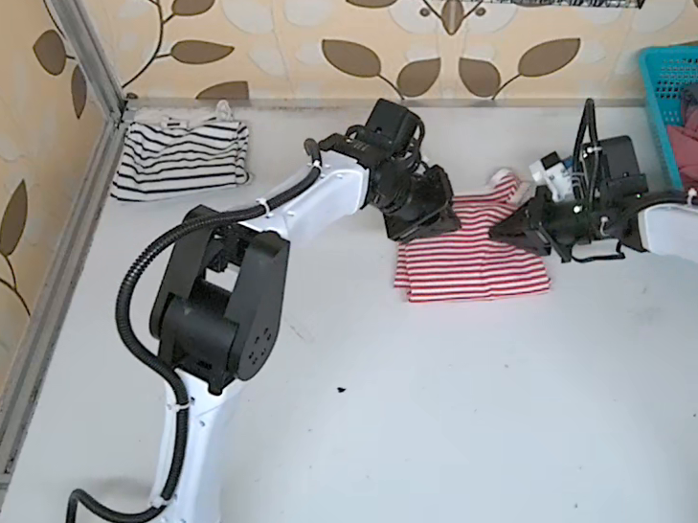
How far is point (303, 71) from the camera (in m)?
1.215
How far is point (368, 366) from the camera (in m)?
1.092
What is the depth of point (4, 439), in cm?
92.2
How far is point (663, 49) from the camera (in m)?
1.190
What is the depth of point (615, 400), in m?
0.905
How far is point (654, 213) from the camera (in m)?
0.752
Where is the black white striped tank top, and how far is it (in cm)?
(168, 155), 112.2 cm
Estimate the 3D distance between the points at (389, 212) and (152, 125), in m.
0.502
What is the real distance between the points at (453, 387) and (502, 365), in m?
0.072
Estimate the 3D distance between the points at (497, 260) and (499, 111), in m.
0.345
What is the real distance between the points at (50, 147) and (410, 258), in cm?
57.8
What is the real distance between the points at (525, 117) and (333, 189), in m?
0.609
